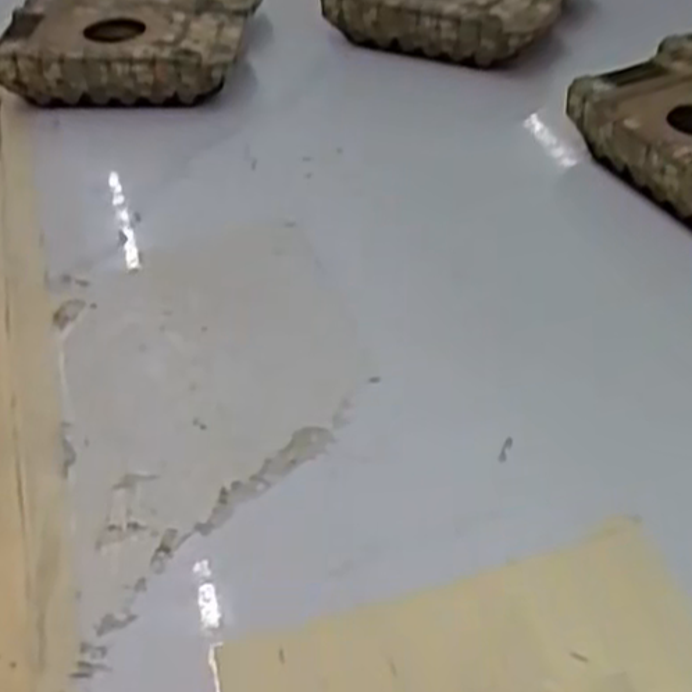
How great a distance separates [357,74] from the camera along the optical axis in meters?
0.448

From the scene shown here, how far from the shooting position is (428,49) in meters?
0.463

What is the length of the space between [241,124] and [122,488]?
0.610 feet

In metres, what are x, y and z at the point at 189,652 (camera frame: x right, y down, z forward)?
(-0.035, 0.069, 0.236)

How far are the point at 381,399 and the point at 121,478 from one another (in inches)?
2.96

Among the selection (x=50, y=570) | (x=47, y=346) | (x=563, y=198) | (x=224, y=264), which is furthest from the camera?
(x=563, y=198)

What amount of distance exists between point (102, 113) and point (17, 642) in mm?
251

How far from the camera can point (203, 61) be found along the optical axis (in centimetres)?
42.1

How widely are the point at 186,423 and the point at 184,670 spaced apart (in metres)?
0.078

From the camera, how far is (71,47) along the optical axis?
42.1 centimetres

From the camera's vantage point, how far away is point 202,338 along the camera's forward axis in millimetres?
321

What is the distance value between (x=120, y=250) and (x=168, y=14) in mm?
136

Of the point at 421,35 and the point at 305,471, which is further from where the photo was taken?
the point at 421,35

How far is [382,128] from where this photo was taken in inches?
16.54

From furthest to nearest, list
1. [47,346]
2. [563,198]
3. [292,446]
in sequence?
[563,198] > [47,346] > [292,446]

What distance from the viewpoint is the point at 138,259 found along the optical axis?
359 millimetres

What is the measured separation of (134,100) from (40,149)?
4.3cm

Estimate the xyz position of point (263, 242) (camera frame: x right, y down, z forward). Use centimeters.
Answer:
(-2.8, -3.5, 36.3)

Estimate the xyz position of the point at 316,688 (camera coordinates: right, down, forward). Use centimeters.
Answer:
(-0.7, 7.5, 22.7)

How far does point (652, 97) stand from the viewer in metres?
0.376

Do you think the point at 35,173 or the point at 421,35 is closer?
the point at 35,173

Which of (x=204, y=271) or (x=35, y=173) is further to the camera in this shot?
(x=35, y=173)

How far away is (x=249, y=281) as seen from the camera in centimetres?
33.9
